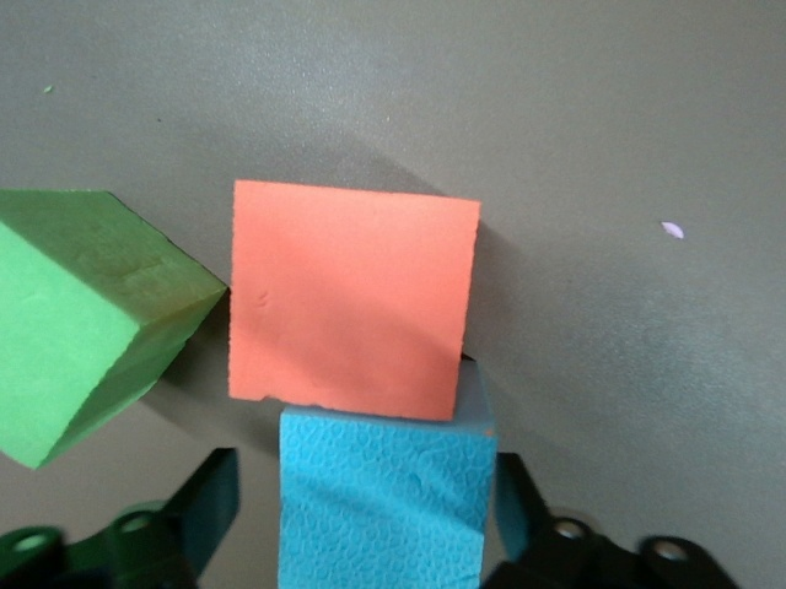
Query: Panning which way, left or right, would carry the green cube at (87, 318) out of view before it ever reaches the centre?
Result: Right
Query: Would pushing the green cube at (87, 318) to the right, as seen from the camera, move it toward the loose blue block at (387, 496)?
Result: Yes
